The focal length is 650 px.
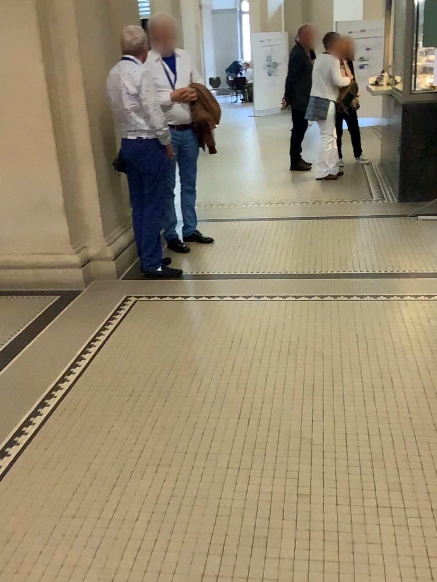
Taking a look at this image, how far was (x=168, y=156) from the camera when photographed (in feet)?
14.7

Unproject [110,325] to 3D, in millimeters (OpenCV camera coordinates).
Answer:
(-642, 202, 3862)

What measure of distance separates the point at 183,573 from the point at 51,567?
0.41 metres

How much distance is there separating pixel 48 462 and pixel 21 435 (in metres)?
0.27

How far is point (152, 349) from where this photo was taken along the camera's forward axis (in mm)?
3496

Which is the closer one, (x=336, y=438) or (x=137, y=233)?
(x=336, y=438)

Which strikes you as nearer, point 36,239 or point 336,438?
point 336,438

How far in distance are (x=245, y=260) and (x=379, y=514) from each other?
288 cm

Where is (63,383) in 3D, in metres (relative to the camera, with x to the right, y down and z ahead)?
(-0.75, 0.45, 3.19)

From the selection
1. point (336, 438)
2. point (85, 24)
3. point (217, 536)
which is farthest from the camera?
point (85, 24)

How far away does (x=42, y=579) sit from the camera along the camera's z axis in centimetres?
196

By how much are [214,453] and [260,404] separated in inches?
16.2

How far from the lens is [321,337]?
353 cm

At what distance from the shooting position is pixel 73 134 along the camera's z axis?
4.38m

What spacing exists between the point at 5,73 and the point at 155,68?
0.97 meters

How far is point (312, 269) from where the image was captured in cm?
459

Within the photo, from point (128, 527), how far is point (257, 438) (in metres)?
0.67

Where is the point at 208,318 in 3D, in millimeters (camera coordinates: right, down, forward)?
(-62, 166, 3870)

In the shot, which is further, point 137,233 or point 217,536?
point 137,233

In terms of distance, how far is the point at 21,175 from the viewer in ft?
14.4

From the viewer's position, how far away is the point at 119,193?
5.00 meters

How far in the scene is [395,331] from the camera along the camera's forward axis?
3.55m

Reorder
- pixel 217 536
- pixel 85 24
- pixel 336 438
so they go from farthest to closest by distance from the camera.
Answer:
pixel 85 24
pixel 336 438
pixel 217 536
